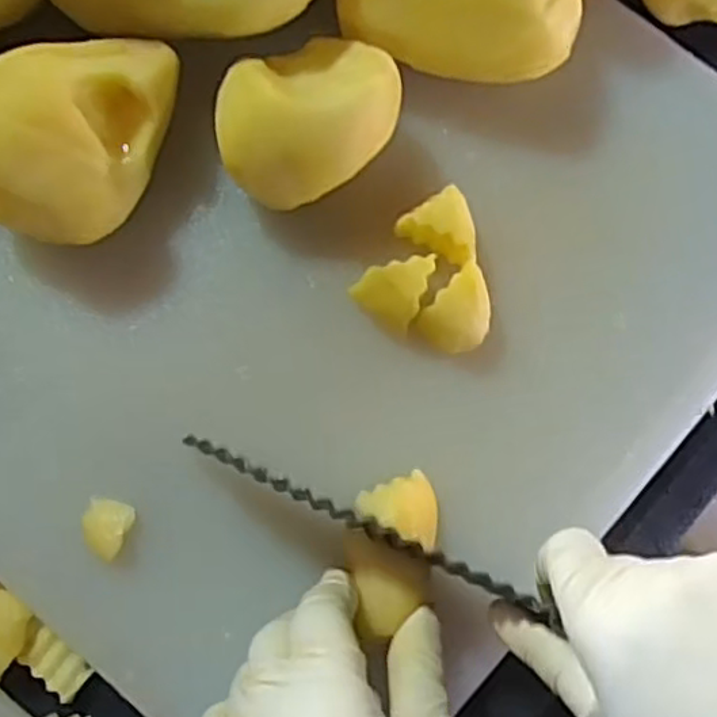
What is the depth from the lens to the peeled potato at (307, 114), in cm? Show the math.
Opposite edges: (214, 124), (397, 124)
Actual size across the view ≈ 7.1 cm
Size in pixels = 397 - 214 = 183 px
Focal length ≈ 830 px
Depth = focal length * actual size / size in pixels = 830 * 7.1 / 183 = 32.2 cm
